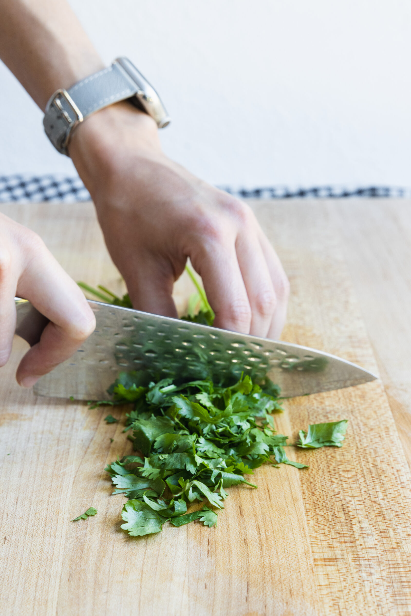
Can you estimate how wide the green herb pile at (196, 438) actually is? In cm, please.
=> about 11.8 centimeters
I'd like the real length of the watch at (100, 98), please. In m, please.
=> about 0.066 meters
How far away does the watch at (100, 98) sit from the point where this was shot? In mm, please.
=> about 491 millimeters
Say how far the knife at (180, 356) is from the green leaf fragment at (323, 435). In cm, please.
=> about 8.4 centimeters
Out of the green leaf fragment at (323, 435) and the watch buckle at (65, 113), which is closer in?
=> the green leaf fragment
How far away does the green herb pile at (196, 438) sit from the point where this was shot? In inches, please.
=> about 16.0 inches
